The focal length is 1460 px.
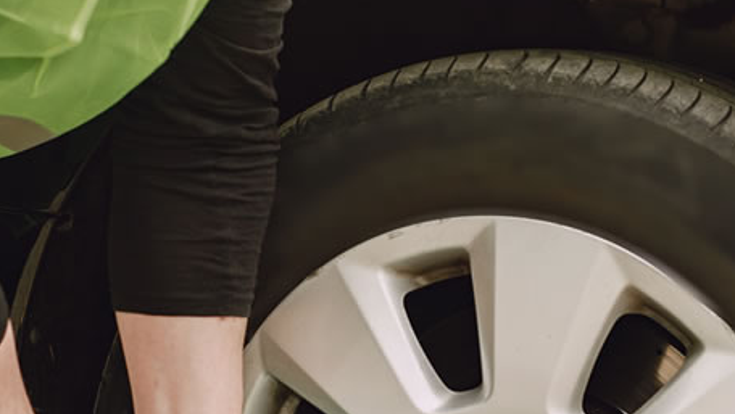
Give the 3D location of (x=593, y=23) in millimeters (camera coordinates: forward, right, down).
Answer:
(1261, 196, -159)

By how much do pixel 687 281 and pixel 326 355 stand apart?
35 cm

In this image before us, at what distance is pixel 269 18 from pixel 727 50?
15.3 inches

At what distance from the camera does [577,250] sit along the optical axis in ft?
3.90

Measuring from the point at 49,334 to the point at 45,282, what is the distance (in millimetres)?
52

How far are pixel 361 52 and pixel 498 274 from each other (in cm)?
27

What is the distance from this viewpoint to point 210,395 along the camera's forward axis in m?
1.31

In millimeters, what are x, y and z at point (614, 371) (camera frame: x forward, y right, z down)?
(1271, 217, 144)

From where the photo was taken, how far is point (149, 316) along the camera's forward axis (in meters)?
1.32

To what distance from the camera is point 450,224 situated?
4.08ft

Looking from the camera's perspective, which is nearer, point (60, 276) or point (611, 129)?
point (611, 129)

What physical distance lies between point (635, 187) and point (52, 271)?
1.90ft

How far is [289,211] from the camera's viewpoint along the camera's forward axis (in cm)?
134

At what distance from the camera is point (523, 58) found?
1.24 meters

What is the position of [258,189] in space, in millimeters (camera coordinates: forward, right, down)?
(1305, -96, -16)

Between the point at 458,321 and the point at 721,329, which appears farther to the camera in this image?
the point at 458,321

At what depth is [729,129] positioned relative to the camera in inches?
45.2

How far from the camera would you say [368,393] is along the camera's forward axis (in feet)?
4.26

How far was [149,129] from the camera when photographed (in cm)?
130

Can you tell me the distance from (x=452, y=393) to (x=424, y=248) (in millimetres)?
132
